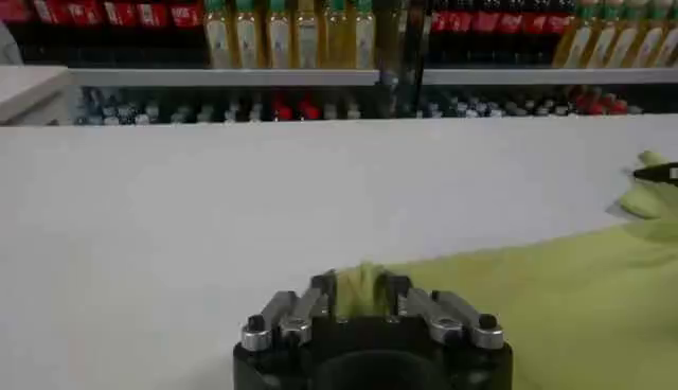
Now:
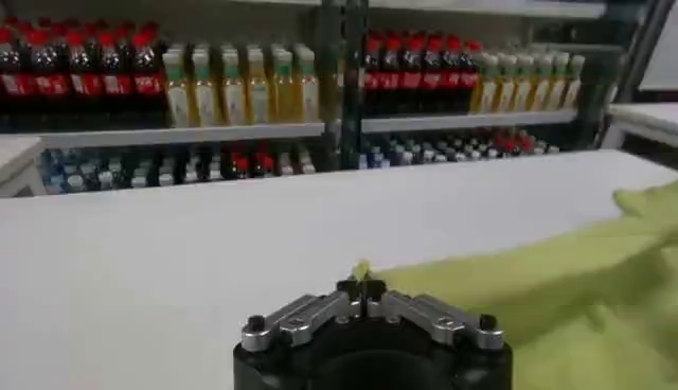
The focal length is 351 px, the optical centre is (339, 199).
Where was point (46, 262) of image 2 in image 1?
[36, 204]
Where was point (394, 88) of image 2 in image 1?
[465, 31]
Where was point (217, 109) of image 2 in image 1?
[260, 49]
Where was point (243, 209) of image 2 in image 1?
[282, 156]
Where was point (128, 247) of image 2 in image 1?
[137, 193]
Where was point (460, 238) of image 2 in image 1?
[576, 214]
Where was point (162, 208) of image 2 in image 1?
[185, 148]
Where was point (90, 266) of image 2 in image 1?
[87, 213]
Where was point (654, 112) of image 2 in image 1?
out of view
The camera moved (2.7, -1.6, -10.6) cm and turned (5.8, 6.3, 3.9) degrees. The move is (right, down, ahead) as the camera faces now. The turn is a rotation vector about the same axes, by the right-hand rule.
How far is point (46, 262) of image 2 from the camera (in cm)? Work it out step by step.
In image 1: (36, 204)
Lens distortion: small
Without the rotation = (36, 204) rotated by (-5.8, -6.3, -3.9) degrees = (-40, 267)
Parallax in x = -40 - 46 = -86 px
Pixels from centre = -40 - 339 = -379 px
Depth = (focal length × move right - pixels from centre × move ahead) / parallax = (351 × 2.7 - (-379) × (-10.6)) / (-86) = (947.7 - 4017.4) / (-86) = -3069.7 / (-86) = 35.7 cm
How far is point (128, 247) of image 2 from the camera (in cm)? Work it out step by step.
In image 1: (137, 193)
Lens distortion: small
Without the rotation = (137, 193) rotated by (-5.8, -6.3, -3.9) degrees = (82, 246)
Parallax in x = 82 - 128 = -46 px
Pixels from centre = 82 - 339 = -257 px
Depth = (focal length × move right - pixels from centre × move ahead) / parallax = (351 × 2.7 - (-257) × (-10.6)) / (-46) = (947.7 - 2724.2) / (-46) = -1776.5 / (-46) = 38.6 cm
